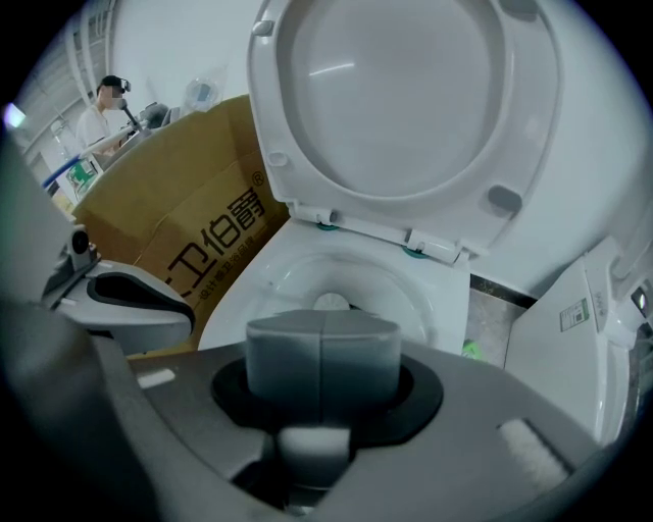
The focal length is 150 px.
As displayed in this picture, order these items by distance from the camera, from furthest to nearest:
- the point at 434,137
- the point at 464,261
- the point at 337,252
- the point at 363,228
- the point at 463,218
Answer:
the point at 337,252 → the point at 363,228 → the point at 464,261 → the point at 463,218 → the point at 434,137

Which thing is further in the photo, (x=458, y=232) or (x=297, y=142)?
(x=297, y=142)

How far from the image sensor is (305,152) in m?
0.187

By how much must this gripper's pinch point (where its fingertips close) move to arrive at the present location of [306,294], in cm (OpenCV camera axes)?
(-4.6, 3.1, 23.6)

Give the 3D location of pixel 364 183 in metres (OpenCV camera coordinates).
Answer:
(0.047, -0.099, 0.191)

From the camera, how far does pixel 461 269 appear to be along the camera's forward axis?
196 mm

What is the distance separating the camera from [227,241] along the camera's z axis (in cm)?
30.6

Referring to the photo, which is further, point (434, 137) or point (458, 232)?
point (458, 232)

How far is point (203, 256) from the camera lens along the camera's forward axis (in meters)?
0.267

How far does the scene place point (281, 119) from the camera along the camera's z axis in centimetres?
15.9

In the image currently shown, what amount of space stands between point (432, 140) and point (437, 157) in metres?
0.019

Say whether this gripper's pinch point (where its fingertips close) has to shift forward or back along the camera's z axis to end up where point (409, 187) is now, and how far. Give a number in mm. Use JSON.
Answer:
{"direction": "forward", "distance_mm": 55}

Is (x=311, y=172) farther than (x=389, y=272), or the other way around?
(x=389, y=272)

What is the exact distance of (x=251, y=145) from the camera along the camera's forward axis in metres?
0.269

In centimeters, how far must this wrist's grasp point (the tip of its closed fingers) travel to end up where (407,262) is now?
17.9

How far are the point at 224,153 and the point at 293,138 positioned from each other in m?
0.172

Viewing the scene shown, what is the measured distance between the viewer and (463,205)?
0.436 ft

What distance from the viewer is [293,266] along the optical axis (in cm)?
30.3

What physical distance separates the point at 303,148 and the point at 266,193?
21.2cm

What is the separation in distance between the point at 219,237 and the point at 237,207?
0.247ft

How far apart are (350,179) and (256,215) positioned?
26.2cm

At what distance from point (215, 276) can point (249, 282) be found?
0.421 ft

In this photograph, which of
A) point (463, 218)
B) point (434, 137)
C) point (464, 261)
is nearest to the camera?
point (434, 137)

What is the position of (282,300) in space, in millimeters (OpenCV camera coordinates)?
(-101, 91, 311)

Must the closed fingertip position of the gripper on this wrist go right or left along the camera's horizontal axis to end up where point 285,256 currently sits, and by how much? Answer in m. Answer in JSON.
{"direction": "left", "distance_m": 0.075}

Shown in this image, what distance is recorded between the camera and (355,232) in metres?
0.269

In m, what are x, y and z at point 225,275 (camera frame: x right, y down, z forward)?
(-0.247, 0.044, 0.324)
